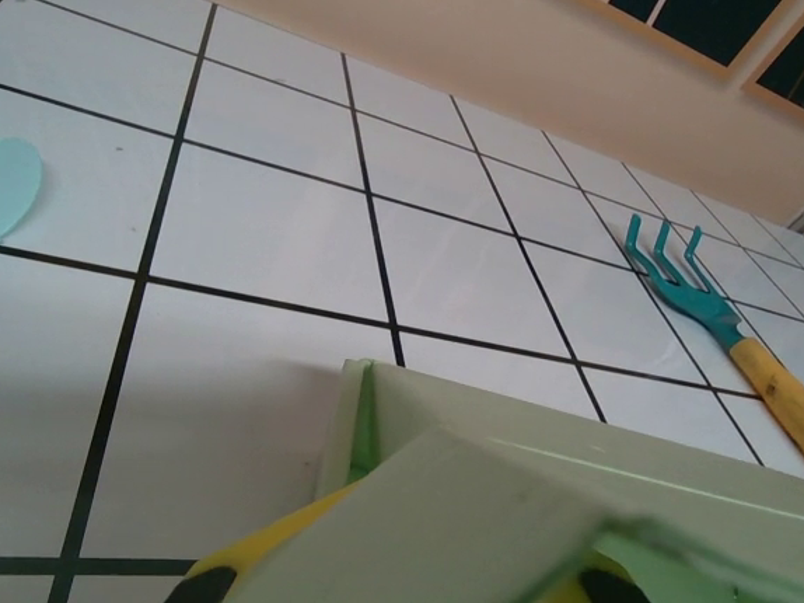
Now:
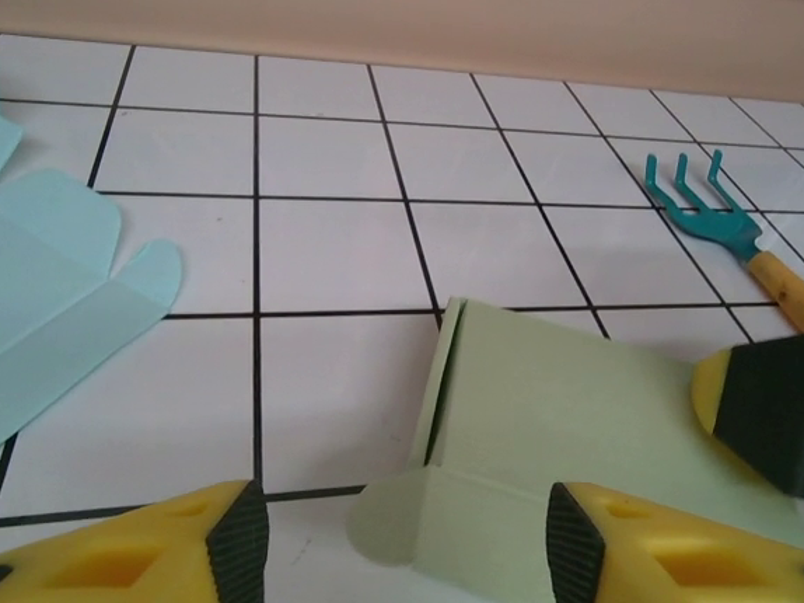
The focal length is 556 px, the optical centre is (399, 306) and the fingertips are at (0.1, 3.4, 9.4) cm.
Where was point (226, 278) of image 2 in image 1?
[109, 220]
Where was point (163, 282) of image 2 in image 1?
[3, 197]
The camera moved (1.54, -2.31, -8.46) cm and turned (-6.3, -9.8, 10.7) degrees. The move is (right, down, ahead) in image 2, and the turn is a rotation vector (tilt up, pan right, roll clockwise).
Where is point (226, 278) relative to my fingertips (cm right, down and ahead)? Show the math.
Match in image 1: (109, 220)
Lens distortion: small
Without the rotation = (109, 220) rotated by (6.3, 9.8, -10.7) degrees = (201, 209)
Disparity in y = 209 - 278 = -69 px
Pixels from centre = 209 - 306 = -97 px
Depth = (focal length × move down - pixels from centre × move ahead) / disparity = (556 × (-2.31) - (-97) × (-8.46)) / (-69) = (-1284.36 - 820.62) / (-69) = -2104.98 / (-69) = 30.5 cm
Right of the camera = (x - centre x) × depth / focal length = (226 - 399) × 30.5 / 556 = -9.5 cm
Down from the camera = (y - centre y) × depth / focal length = (278 - 306) × 30.5 / 556 = -1.5 cm
Offset = (right, down, depth) - fingertips = (-9.5, -1.5, 30.5) - (0.1, 3.4, 9.4) = (-9.6, -4.9, 21.1) cm
Between the fingers? no
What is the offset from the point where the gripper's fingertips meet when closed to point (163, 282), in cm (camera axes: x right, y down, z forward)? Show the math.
Match in image 1: (3, 197)
Lens distortion: small
Without the rotation = (3, 197) rotated by (6.3, 9.8, -10.7) degrees = (109, 208)
Disparity in y = 208 - 282 = -74 px
Pixels from centre = 208 - 306 = -98 px
Depth = (focal length × move down - pixels from centre × move ahead) / disparity = (556 × (-2.31) - (-98) × (-8.46)) / (-74) = (-1284.36 - 829.08) / (-74) = -2113.44 / (-74) = 28.6 cm
Right of the camera = (x - centre x) × depth / focal length = (163 - 399) × 28.6 / 556 = -12.1 cm
Down from the camera = (y - centre y) × depth / focal length = (282 - 306) × 28.6 / 556 = -1.2 cm
Offset = (right, down, depth) - fingertips = (-12.1, -1.2, 28.6) - (0.1, 3.4, 9.4) = (-12.2, -4.6, 19.2) cm
Between the fingers? no
